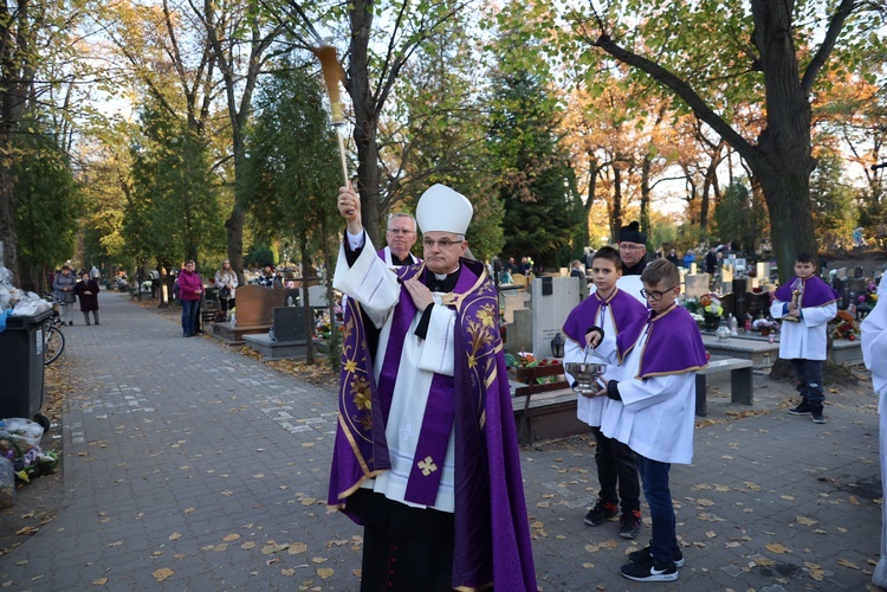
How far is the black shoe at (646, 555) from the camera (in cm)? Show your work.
Opposite edges: (628, 553), (684, 559)
True size across the line of sight ≈ 35.9 cm
Size in pixels = sqrt((684 - 628)^2 + (559 - 553)^2) = 56 px
Focal length ≈ 630 px
Distance from the camera = focal length * true size / size in pixels = 630 * 35.9 / 56 = 403.9 cm
